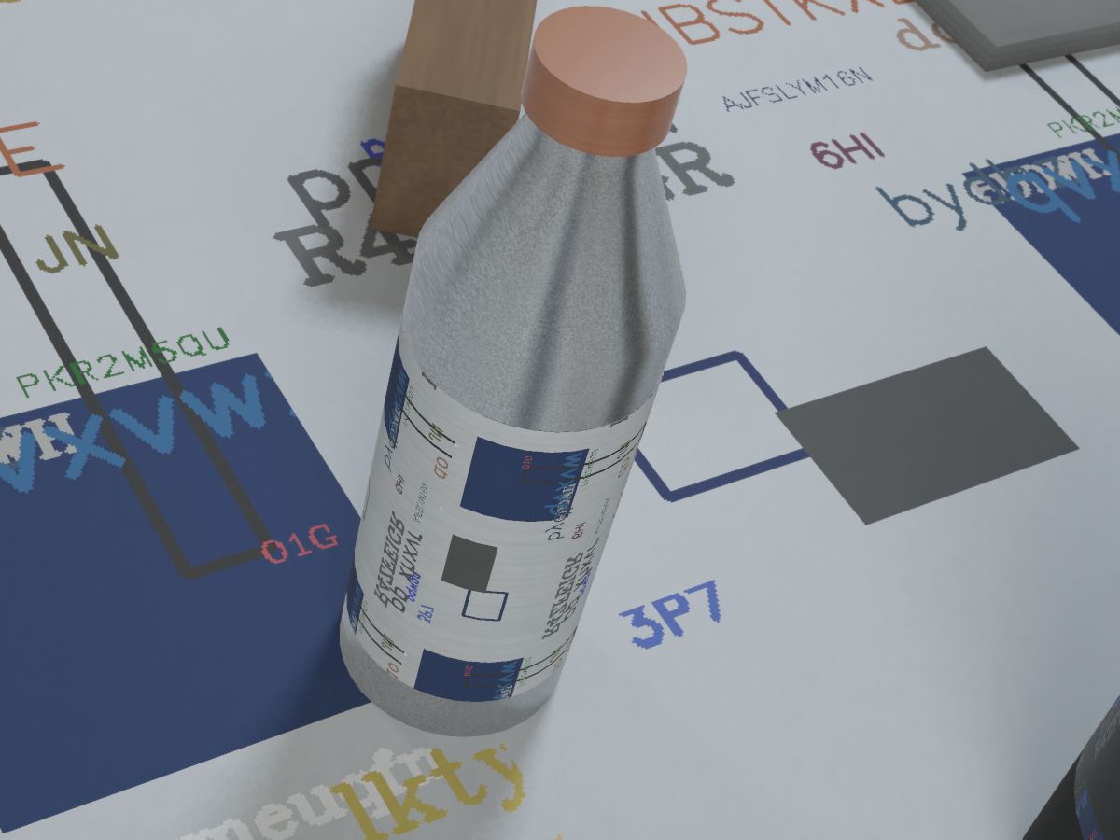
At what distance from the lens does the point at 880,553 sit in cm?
56.2

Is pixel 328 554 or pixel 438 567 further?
pixel 328 554

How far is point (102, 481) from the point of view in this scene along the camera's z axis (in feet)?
1.717

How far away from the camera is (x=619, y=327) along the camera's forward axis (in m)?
0.400

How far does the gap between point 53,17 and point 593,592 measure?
278 mm

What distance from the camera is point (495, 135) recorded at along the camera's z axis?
58.5 cm

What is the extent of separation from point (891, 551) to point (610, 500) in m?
0.146

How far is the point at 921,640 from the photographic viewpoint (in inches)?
21.37

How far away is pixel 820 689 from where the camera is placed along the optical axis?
524 mm

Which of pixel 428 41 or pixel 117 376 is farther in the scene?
pixel 428 41

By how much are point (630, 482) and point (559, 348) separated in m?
0.169

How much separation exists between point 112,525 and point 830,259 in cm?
25.6

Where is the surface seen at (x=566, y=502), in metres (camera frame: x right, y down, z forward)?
(0.001, 0.018, 0.432)

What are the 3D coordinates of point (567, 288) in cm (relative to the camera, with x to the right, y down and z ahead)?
(0.1, -2.6, 39.2)

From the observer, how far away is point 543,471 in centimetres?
42.1

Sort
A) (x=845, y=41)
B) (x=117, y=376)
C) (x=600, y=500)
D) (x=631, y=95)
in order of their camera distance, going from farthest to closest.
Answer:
1. (x=845, y=41)
2. (x=117, y=376)
3. (x=600, y=500)
4. (x=631, y=95)

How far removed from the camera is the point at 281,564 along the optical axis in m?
0.516
